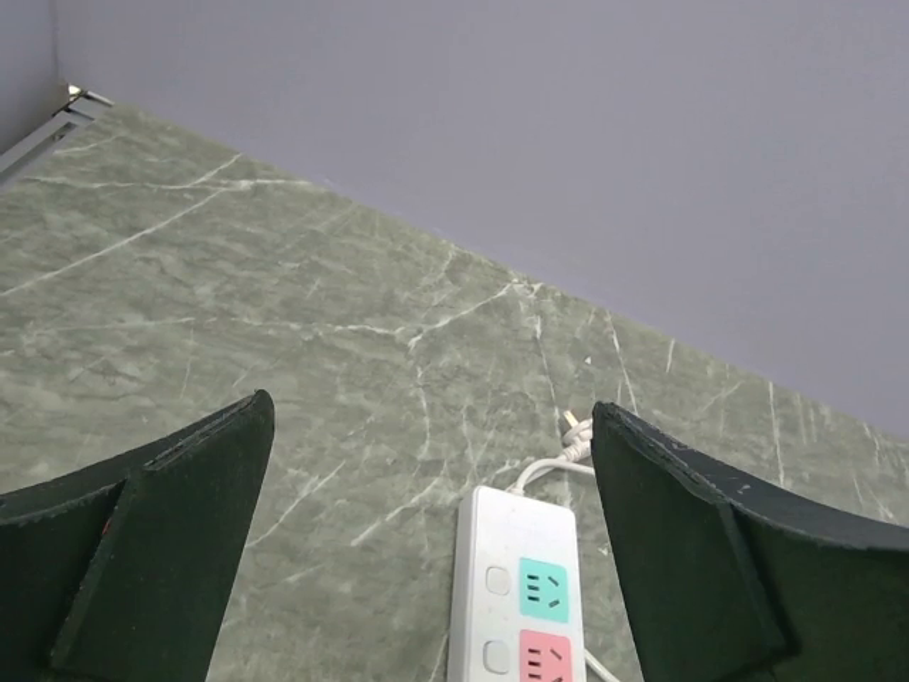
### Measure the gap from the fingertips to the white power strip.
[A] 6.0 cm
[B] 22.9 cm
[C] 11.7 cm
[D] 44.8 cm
B

